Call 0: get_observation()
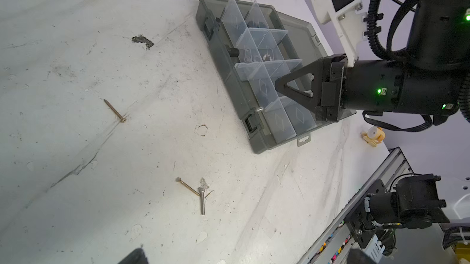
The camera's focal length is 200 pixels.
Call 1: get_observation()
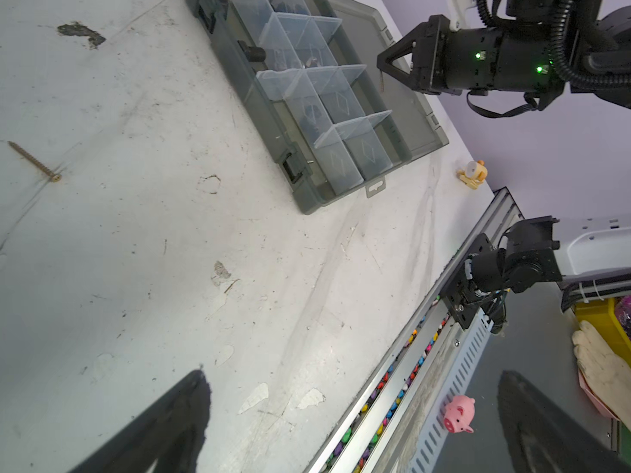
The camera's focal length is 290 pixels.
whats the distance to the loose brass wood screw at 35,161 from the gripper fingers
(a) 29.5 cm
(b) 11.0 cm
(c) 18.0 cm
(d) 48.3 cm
(a)
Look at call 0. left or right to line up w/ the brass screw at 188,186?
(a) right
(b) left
(b)
